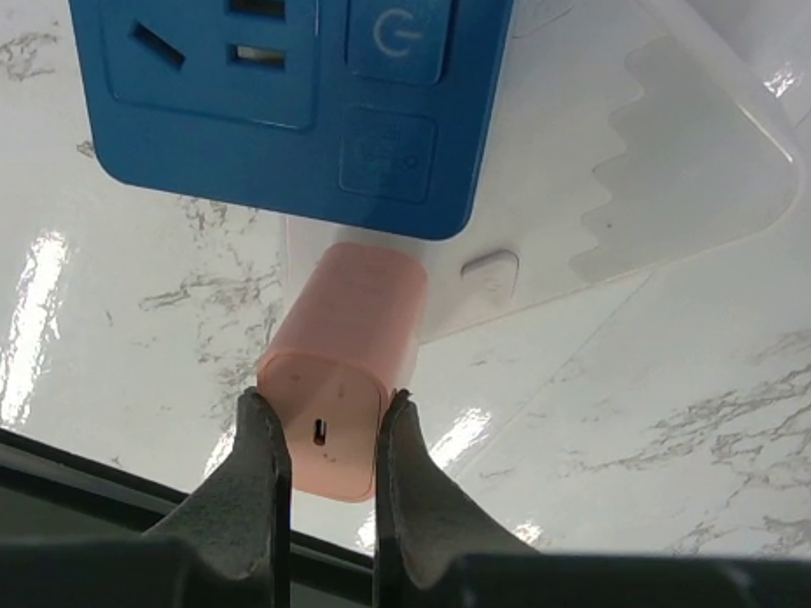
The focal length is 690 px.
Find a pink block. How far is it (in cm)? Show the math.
Pixel: (334, 392)
Opposite edges: (271, 346), (397, 385)
Apparent span = sqrt((397 - 271)^2 + (385 - 346)^2) = 132 px
Actual span: about 2.5 cm
Depth = focal length * actual span / apparent span = 690 * 2.5 / 132 = 13.1 cm
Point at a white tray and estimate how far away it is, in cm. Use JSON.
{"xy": [652, 156], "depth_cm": 14.2}
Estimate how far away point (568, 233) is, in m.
0.157
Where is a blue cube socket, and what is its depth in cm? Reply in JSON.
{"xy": [294, 51], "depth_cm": 8.7}
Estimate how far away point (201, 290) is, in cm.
22.7
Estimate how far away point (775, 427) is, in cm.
25.5
